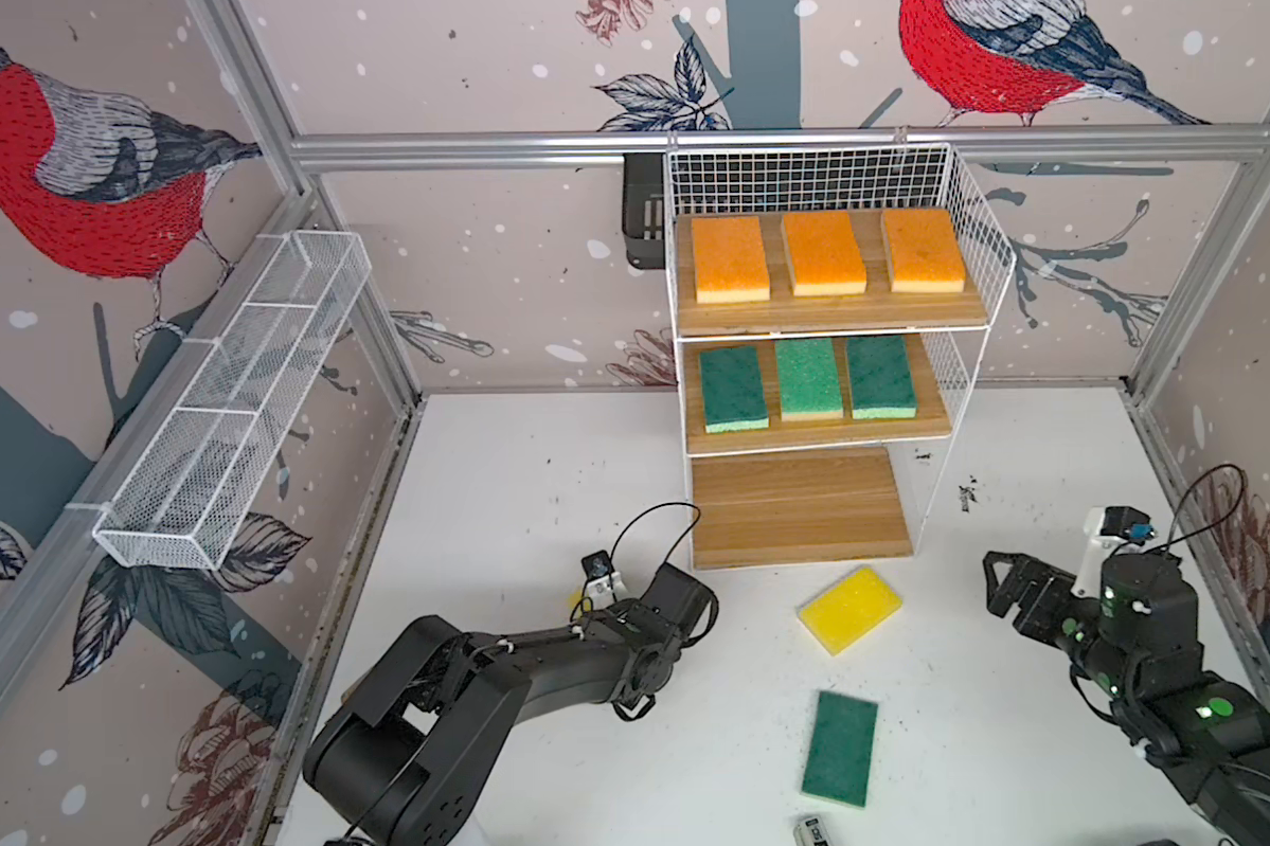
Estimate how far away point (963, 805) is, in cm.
83.1
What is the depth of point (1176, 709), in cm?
56.3
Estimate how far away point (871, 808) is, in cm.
83.2
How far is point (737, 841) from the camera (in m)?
0.808
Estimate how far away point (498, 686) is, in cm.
47.9
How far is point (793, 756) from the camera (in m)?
0.867
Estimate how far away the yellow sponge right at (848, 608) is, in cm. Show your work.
Opposite edges: (816, 640), (881, 576)
Actual size ≈ 12.1 cm
Size in pixels = √((881 - 816)² + (640 - 576)²) = 91 px
Focal length ≈ 770 px
Distance from the camera = focal length · actual size / size in pixels = 770 · 12.1 / 91 = 102.4 cm
